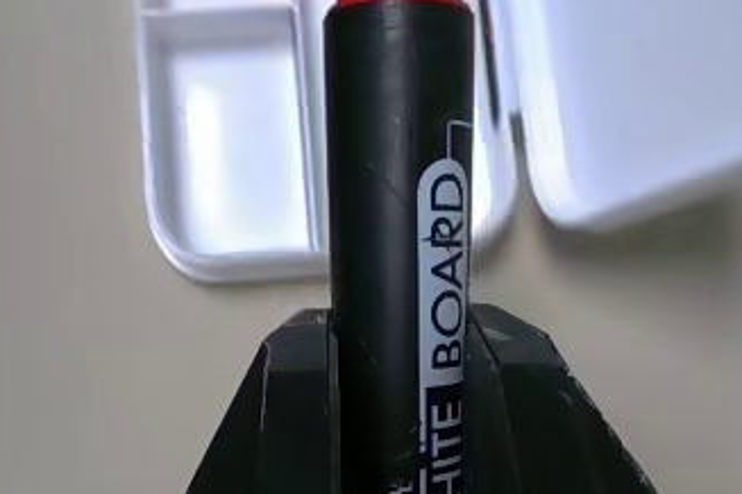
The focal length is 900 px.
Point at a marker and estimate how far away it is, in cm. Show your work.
Position in the image: (398, 404)
Endpoints: (339, 350), (464, 350)
Apparent size = 464 - 339 = 125 px
True size ≈ 1.5 cm
Depth = focal length × true size / apparent size = 900 × 1.5 / 125 = 10.8 cm
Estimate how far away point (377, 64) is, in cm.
10.6
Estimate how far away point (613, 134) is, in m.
0.181
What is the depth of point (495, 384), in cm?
9.9
